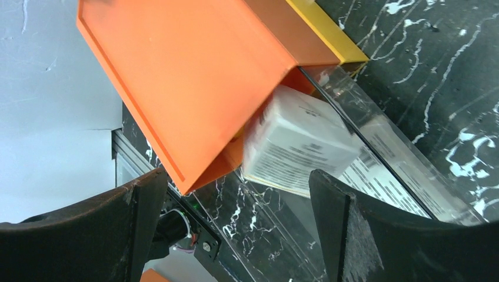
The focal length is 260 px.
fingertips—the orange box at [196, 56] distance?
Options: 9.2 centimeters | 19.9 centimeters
9.2 centimeters

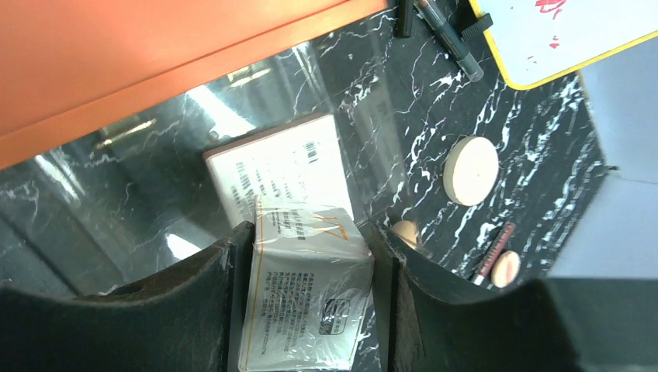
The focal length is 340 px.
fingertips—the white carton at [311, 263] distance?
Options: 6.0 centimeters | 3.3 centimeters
3.3 centimeters

